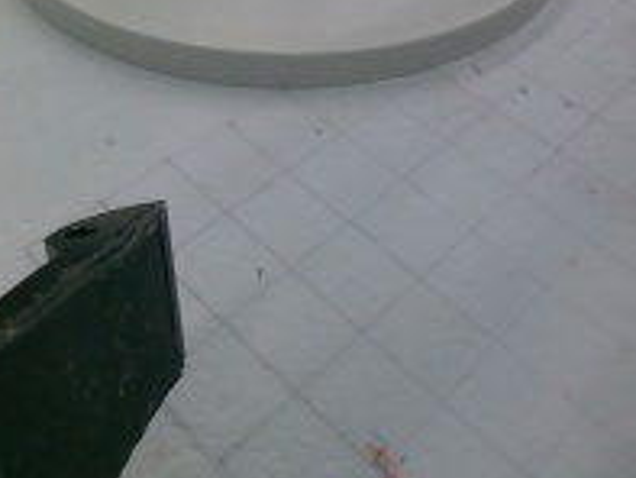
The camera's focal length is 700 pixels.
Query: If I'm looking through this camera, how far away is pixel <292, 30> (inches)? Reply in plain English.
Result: Pixel <292, 30> appears at a camera distance of 8.1 inches.
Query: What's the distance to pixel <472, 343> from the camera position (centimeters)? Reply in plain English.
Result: The z-distance from the camera to pixel <472, 343> is 15.4 centimeters.
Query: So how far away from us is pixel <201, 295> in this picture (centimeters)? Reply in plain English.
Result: The distance between the lens and pixel <201, 295> is 16.5 centimeters.
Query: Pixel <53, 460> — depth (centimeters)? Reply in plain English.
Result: The camera sees pixel <53, 460> at a depth of 7.5 centimeters.
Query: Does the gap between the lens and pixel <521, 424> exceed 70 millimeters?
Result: yes
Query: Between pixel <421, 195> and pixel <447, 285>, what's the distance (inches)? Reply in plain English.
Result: The vector from pixel <421, 195> to pixel <447, 285> has a length of 1.1 inches.
